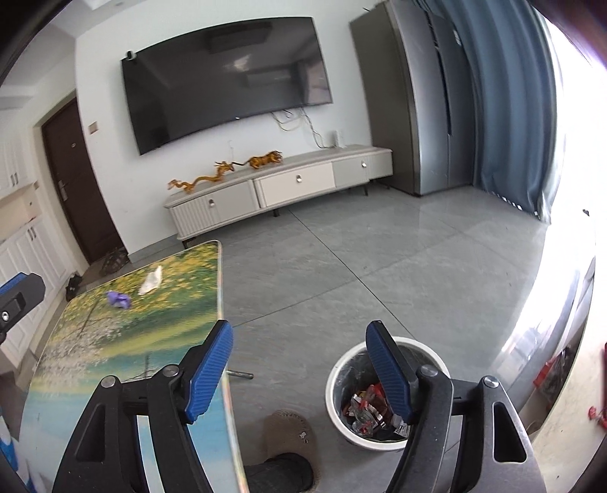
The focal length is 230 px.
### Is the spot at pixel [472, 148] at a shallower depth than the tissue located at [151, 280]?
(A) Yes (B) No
(B) No

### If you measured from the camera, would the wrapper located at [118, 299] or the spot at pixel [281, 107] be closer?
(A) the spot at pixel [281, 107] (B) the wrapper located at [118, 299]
(B) the wrapper located at [118, 299]

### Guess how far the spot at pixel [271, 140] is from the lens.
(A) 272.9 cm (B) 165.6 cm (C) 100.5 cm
(B) 165.6 cm

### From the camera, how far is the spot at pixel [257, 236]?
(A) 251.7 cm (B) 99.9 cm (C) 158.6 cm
(C) 158.6 cm

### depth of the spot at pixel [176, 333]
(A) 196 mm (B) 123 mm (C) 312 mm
(C) 312 mm

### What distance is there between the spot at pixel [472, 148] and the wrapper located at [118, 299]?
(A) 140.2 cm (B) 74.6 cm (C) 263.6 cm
(C) 263.6 cm

